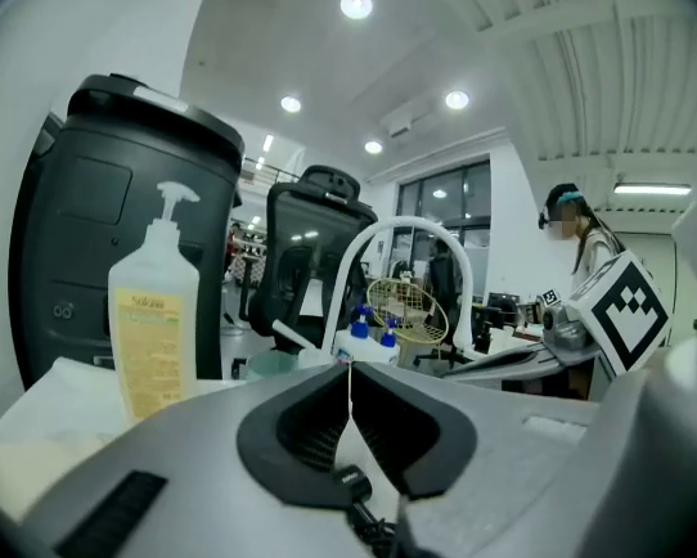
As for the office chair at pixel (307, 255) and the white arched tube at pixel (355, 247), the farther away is the office chair.
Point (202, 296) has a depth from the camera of 0.43 m.
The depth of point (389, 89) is 3.31 m.
